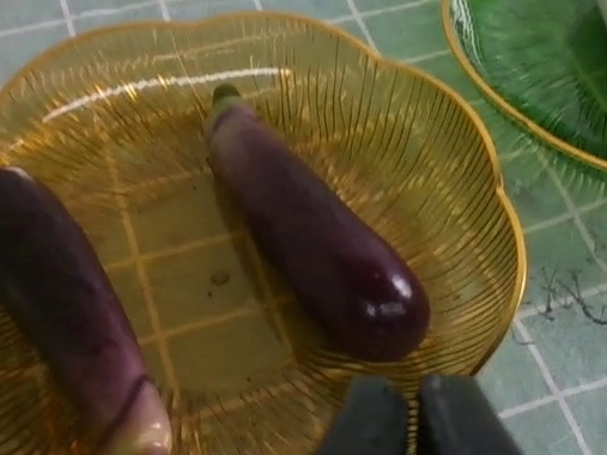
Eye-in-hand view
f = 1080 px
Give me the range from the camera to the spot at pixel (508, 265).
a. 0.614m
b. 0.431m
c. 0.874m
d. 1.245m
b. 0.431m
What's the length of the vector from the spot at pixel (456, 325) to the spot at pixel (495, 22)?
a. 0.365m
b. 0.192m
b. 0.192m
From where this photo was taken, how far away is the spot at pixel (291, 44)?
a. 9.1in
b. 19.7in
b. 19.7in
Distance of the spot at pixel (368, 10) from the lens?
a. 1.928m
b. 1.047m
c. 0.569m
c. 0.569m
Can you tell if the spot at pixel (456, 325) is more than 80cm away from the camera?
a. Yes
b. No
b. No
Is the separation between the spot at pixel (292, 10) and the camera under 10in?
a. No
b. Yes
a. No
